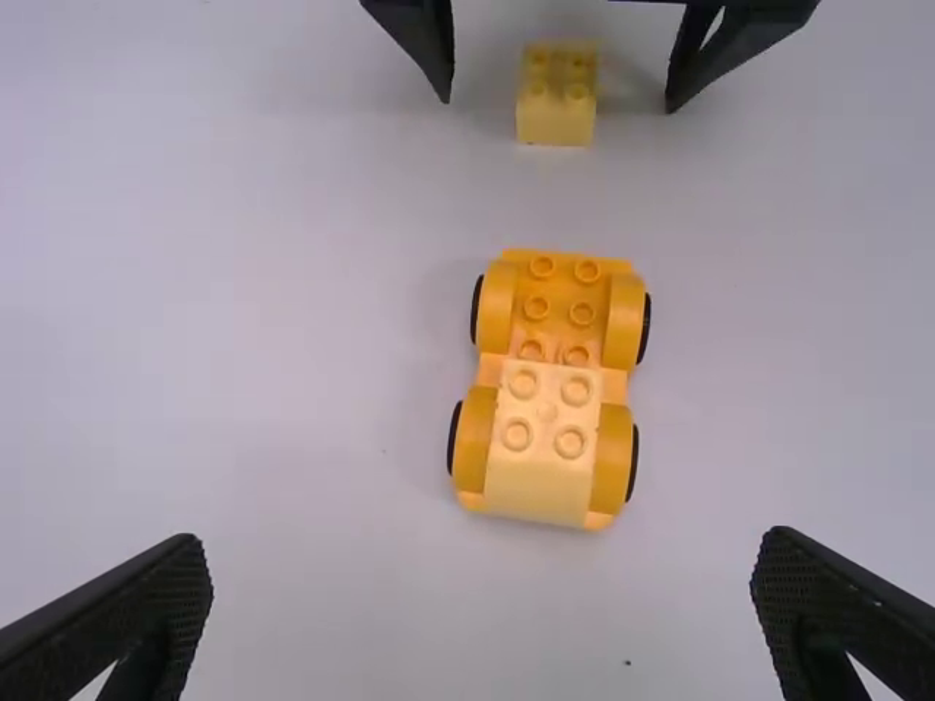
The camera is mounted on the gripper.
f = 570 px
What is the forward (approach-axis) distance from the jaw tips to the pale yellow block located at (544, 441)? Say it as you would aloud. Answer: Seven centimetres
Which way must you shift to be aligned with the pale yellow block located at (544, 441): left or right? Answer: Right
